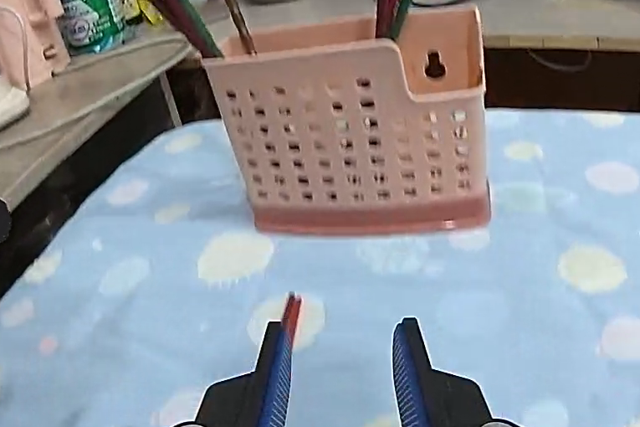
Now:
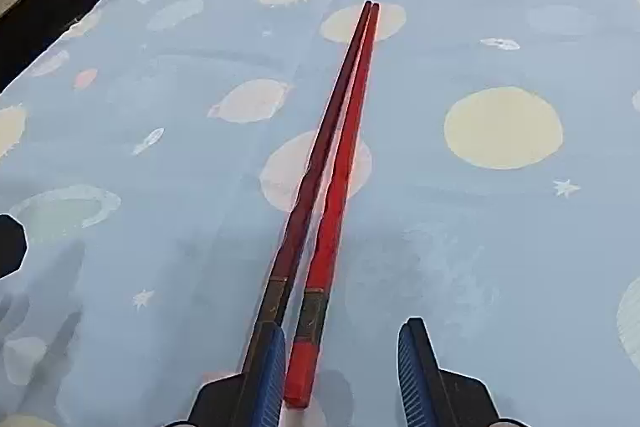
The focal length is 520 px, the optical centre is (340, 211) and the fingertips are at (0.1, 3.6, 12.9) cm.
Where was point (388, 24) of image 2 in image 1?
[308, 327]
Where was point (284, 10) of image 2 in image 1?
[218, 294]
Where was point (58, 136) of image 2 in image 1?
[29, 408]
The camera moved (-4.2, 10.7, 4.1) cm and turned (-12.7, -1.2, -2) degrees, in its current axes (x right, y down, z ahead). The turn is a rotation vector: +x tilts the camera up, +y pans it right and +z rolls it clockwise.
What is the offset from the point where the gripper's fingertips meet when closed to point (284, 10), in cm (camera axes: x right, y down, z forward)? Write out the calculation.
In image 1: (218, 294)
Lens distortion: too large to triangulate
Depth by eye ≈ 32.3 cm
Right of the camera ≈ -3.7 cm
Down from the camera ≈ -13.2 cm
Offset = (right, down, depth) - fingertips = (-3.7, -13.2, 32.3) - (0.1, 3.6, 12.9) = (-3.8, -16.8, 19.4) cm
If I closed now, would that point be between the fingertips? no
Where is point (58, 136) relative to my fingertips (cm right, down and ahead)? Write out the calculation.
In image 1: (29, 408)
Lens distortion: too large to triangulate
Depth by eye ≈ 27.7 cm
Right of the camera ≈ -16.9 cm
Down from the camera ≈ -4.5 cm
Offset = (right, down, depth) - fingertips = (-16.9, -4.5, 27.7) - (0.1, 3.6, 12.9) = (-17.0, -8.1, 14.8) cm
If I closed now, would that point be between the fingertips? no
